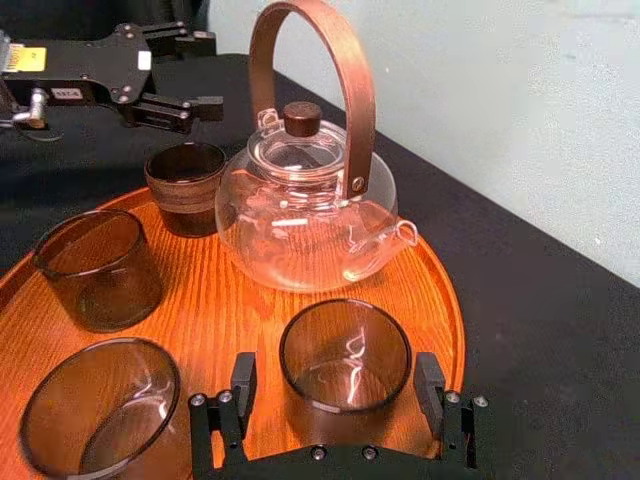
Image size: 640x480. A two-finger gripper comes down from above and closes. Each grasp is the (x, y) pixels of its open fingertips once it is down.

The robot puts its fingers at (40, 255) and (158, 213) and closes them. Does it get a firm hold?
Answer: No

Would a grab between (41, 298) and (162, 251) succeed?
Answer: Yes

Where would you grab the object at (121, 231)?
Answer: [[34, 300], [166, 247]]

